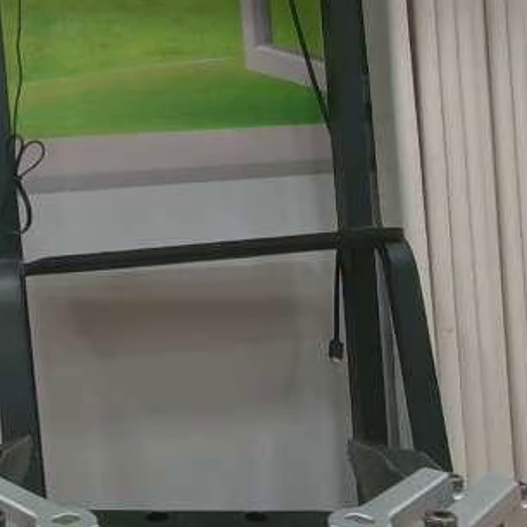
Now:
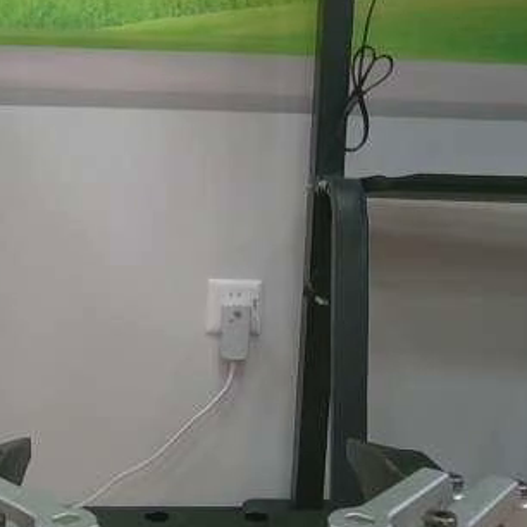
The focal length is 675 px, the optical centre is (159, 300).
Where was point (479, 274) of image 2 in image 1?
[198, 330]
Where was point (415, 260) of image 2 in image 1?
[133, 325]
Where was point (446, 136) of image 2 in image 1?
[144, 204]
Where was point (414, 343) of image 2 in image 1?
[145, 405]
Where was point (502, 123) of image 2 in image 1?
[194, 185]
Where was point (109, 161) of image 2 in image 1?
out of view
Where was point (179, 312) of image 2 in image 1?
out of view
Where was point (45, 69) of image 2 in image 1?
out of view
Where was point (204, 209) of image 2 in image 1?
out of view
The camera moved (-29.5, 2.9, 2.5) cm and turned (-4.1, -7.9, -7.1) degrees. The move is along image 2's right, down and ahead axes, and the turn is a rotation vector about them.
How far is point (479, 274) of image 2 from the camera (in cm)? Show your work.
Same point in image 1: (198, 330)
Lens distortion: small
Corrected for the turn = (198, 330) rotated by (4.1, 7.9, 7.1) degrees = (291, 292)
Disparity in x = 291 - 479 = -188 px
Pixels from centre = 291 - 159 = 132 px
Depth = (focal length * move right - pixels from centre * move ahead) / disparity = (675 * (-29.5) - 132 * 2.5) / (-188) = (-19912.5 - 330) / (-188) = -20242.5 / (-188) = 107.7 cm
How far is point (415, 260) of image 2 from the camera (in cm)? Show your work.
Same point in image 1: (133, 325)
Lens distortion: small
Corrected for the turn = (133, 325) rotated by (4.1, 7.9, 7.1) degrees = (226, 279)
Disparity in x = 226 - 415 = -189 px
Pixels from centre = 226 - 159 = 67 px
Depth = (focal length * move right - pixels from centre * move ahead) / disparity = (675 * (-29.5) - 67 * 2.5) / (-189) = (-19912.5 - 167.5) / (-189) = -20080 / (-189) = 106.2 cm
